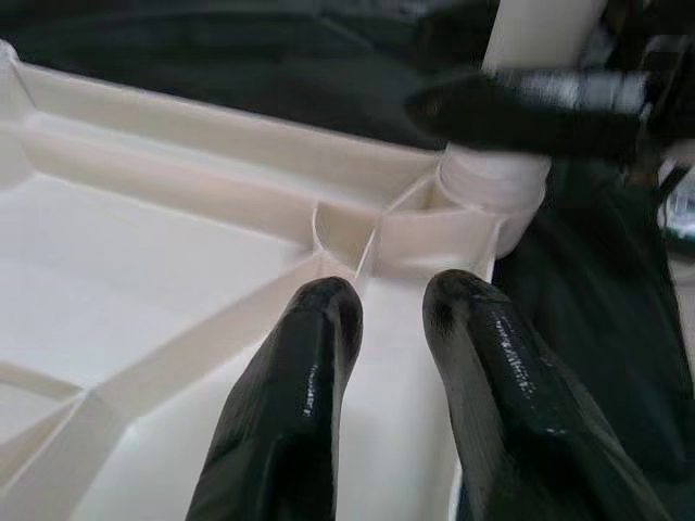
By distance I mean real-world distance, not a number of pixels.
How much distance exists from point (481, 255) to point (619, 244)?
10.7cm

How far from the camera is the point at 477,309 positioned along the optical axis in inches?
2.92

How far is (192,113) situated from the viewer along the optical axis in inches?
9.39

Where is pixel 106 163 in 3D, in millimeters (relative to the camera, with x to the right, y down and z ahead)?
(-146, -58, 259)

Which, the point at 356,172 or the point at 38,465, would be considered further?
the point at 356,172

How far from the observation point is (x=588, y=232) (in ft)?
0.865

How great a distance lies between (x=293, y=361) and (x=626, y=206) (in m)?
0.285

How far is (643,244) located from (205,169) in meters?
0.258

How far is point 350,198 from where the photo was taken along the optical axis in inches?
9.60

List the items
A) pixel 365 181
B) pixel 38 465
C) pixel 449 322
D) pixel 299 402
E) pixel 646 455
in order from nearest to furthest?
pixel 299 402, pixel 449 322, pixel 38 465, pixel 646 455, pixel 365 181

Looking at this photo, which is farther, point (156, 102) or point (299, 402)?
point (156, 102)

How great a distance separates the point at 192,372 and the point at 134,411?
2.4cm

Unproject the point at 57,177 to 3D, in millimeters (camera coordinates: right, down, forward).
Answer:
(-183, -52, 270)

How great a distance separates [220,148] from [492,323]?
0.211 meters

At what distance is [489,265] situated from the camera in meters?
0.200

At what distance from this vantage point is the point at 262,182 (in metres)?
0.213

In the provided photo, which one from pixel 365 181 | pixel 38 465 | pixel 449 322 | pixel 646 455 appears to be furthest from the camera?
pixel 365 181

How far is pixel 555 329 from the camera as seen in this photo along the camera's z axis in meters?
0.218

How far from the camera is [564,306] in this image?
0.228 metres

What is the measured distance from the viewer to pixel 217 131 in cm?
24.0

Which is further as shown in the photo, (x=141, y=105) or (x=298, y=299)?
(x=141, y=105)

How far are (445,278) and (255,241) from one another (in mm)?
172

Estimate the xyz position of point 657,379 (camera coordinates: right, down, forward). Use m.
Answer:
(0.143, 0.055, 0.206)
